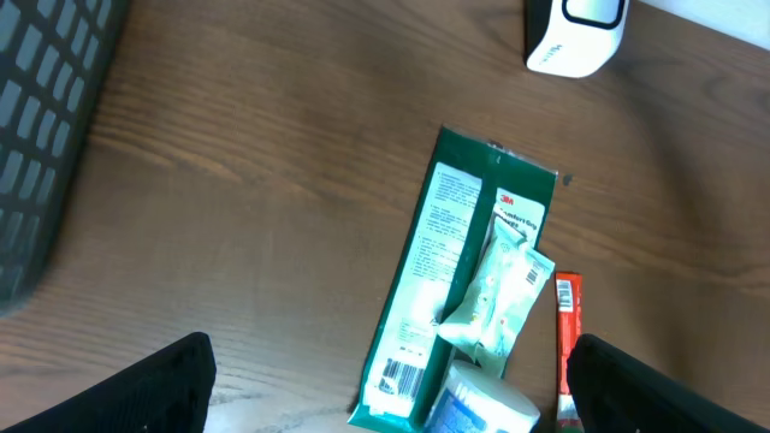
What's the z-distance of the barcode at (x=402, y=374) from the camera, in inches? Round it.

14 inches.

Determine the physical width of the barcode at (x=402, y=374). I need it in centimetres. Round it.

3 centimetres.

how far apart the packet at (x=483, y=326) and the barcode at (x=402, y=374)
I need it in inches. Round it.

3 inches.

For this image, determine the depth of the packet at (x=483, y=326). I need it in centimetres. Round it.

35 centimetres.

